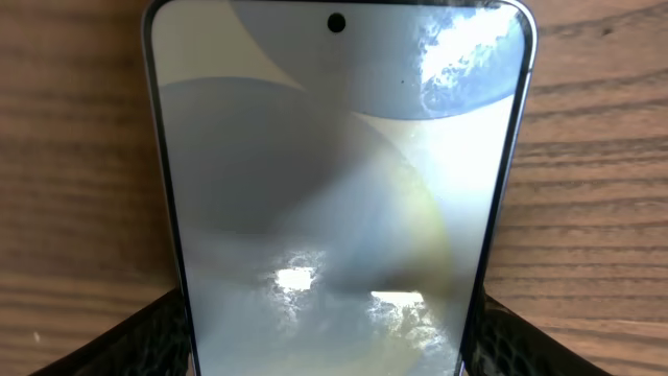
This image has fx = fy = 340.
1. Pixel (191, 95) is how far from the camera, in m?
0.063 m or so.
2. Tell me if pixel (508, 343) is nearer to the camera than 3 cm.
No
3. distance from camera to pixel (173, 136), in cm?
I'd estimate 6.6 cm.
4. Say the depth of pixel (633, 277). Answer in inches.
About 3.7 in.
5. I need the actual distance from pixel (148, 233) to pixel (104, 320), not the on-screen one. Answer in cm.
About 3.5 cm.
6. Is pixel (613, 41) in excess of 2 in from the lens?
Yes
